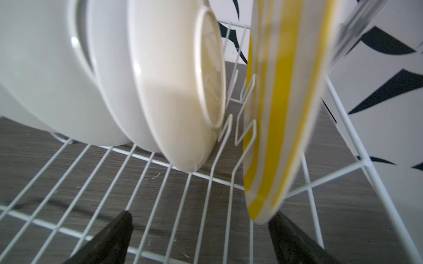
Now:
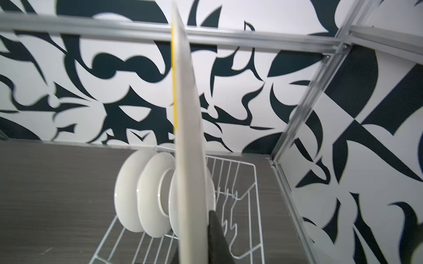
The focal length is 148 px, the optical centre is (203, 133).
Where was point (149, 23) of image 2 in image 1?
out of view
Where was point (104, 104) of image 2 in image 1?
out of view
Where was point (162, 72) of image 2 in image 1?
out of view
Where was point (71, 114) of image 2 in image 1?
out of view
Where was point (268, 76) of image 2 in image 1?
out of view
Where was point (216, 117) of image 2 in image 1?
out of view
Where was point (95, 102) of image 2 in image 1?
out of view
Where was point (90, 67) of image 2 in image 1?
out of view
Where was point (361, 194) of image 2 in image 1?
out of view
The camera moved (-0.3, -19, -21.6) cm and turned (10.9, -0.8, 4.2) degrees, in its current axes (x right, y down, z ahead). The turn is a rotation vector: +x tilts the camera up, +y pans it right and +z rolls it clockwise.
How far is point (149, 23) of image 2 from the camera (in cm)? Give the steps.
Same point in image 1: out of view, so can't triangulate
Estimated depth ≈ 36.6 cm
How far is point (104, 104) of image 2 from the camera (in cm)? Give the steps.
Same point in image 1: out of view, so can't triangulate
Estimated depth ≈ 54.6 cm
